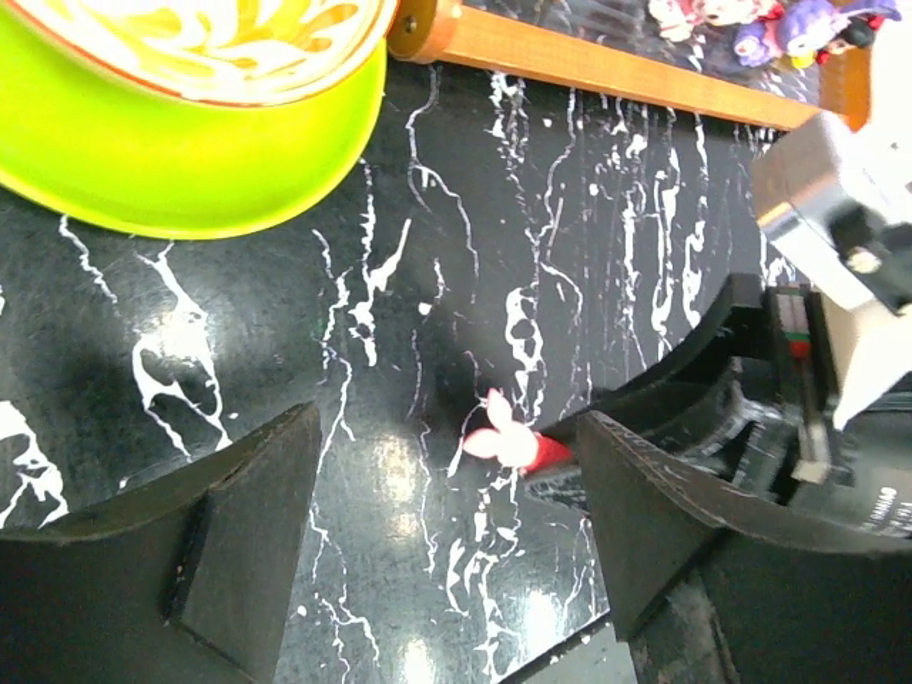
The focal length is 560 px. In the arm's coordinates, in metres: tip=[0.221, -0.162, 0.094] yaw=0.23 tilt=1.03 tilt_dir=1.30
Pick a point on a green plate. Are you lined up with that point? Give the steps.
Green plate: pixel (109, 153)
Going straight down, the gripper lands at: (313, 392)
Error right in the image ~ -0.070 m
Error up in the image ~ 0.076 m
Image right, in the arm's axes = (cos(yaw), sin(yaw)) = (cos(0.23), sin(0.23)) = (0.974, 0.228)
Image up, in the arm's axes = (-sin(yaw), cos(yaw)) = (-0.228, 0.974)
Move = error right * image right + error up * image up = -0.070 * (0.974, 0.228) + 0.076 * (-0.228, 0.974) = (-0.086, 0.058) m
Target = tip + move = (0.221, -0.162) + (-0.086, 0.058) = (0.135, -0.104) m
Distance to move = sqrt((-0.086)**2 + 0.058**2) = 0.104 m
Lined up (within 0.02 m)? 0.104 >= 0.02, so no
